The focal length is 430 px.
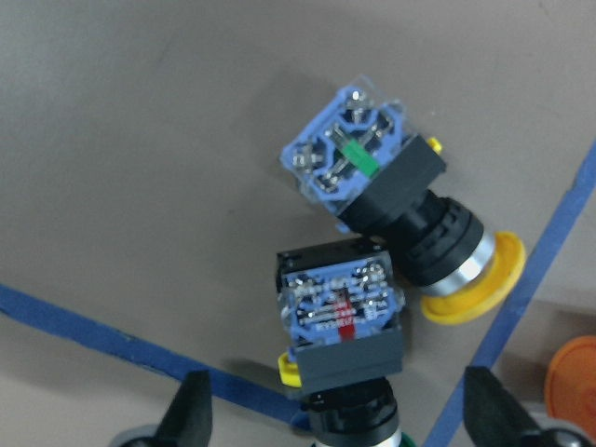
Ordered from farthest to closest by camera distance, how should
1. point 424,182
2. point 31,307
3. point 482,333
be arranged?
point 482,333, point 31,307, point 424,182

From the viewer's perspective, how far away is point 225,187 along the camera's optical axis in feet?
0.478

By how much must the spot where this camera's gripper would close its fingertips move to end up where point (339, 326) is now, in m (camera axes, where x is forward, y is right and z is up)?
(-0.032, -0.001, 0.027)

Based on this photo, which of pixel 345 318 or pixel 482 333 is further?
pixel 482 333

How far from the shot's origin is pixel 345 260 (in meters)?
0.130

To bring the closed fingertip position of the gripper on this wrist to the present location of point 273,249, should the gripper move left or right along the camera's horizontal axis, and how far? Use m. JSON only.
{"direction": "left", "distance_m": 0.022}

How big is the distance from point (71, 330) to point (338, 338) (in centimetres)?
9.1

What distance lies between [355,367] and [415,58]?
0.340 ft

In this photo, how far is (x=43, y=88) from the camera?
0.133 metres

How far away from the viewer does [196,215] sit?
146 millimetres

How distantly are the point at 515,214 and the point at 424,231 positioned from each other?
0.178ft

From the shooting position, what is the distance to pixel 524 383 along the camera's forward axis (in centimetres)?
17.3

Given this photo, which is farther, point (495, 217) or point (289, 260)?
point (495, 217)

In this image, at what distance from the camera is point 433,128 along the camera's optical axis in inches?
5.97

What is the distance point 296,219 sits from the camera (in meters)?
0.151

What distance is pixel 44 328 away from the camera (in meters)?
0.146

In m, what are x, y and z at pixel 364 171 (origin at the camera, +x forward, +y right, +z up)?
(0.122, 0.018, 0.015)

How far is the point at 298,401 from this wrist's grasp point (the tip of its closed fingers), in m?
0.016

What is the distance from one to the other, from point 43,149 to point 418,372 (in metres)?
0.153

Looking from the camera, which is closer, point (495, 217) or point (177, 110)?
point (177, 110)

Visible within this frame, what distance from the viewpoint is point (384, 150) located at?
122mm

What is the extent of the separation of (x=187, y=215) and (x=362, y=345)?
0.232ft

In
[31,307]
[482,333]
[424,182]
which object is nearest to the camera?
[424,182]

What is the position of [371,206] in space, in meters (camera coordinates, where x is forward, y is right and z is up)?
(0.123, 0.020, 0.005)

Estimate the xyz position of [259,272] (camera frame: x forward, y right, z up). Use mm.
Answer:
(152, -15, -17)
